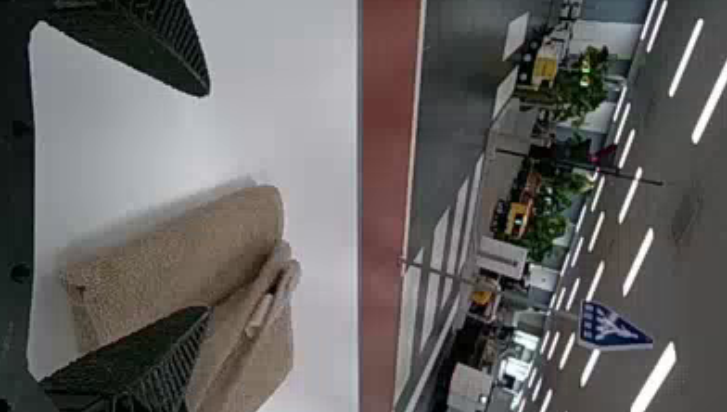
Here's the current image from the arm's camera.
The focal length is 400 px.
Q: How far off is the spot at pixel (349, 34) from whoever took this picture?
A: Roughly 441 mm from the viewpoint.
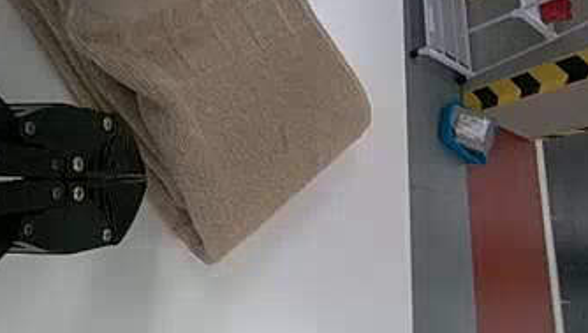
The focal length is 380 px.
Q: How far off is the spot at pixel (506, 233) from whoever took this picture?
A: Roughly 2156 mm from the viewpoint.
